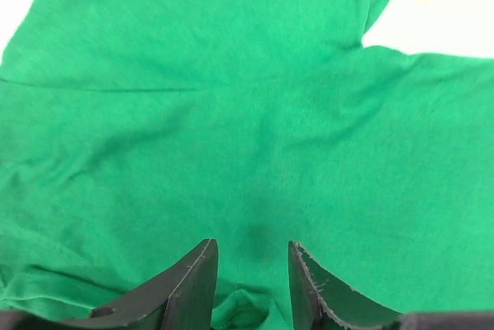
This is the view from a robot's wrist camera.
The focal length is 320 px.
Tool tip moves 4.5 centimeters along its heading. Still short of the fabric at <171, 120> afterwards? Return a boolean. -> True
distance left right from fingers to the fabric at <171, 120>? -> 4.9 centimeters to the left.
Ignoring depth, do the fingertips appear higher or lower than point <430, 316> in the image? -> Higher.
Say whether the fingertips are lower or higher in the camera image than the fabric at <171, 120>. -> Lower.
